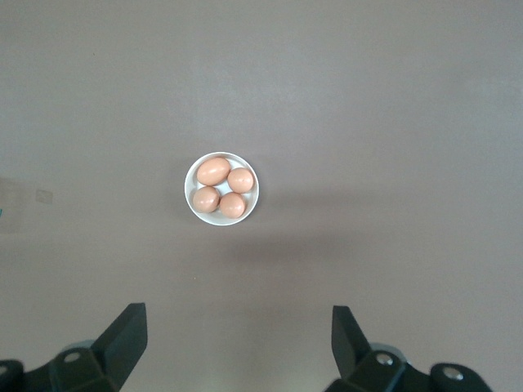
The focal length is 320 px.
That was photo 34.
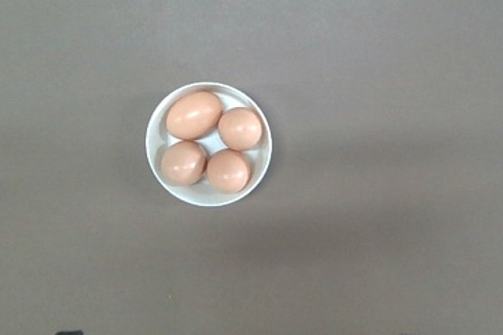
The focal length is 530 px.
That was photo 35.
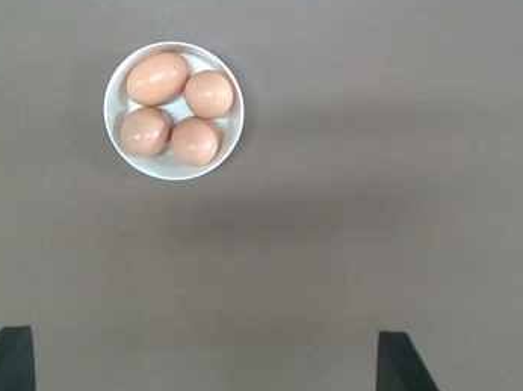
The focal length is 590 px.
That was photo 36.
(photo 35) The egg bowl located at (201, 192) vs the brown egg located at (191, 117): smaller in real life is the brown egg.
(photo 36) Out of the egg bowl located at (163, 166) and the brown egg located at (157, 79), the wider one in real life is the egg bowl.
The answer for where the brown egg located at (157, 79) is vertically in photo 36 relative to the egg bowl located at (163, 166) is up.
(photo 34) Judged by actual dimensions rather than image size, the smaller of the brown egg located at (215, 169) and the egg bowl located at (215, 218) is the brown egg.
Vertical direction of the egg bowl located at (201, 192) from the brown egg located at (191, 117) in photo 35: down
